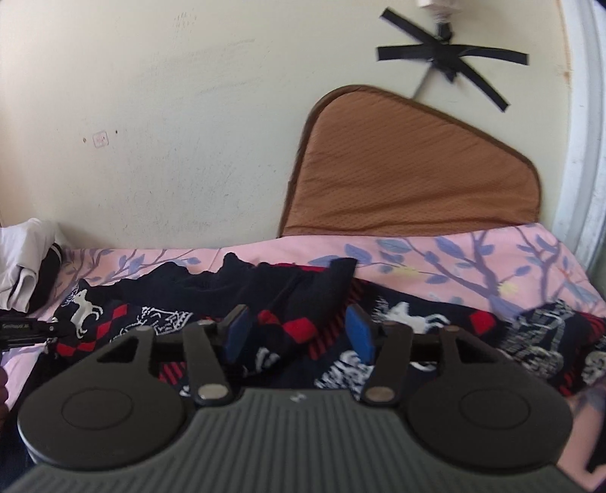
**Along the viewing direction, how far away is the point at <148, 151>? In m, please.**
Roughly 0.337 m

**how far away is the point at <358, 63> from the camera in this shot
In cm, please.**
Roughly 24.7 cm

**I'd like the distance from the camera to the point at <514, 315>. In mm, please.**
Roughly 182 mm

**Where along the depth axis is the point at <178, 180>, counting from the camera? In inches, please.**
Roughly 13.9 in

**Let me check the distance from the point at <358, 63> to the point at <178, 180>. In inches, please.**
Roughly 10.6 in

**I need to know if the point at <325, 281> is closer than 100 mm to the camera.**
No

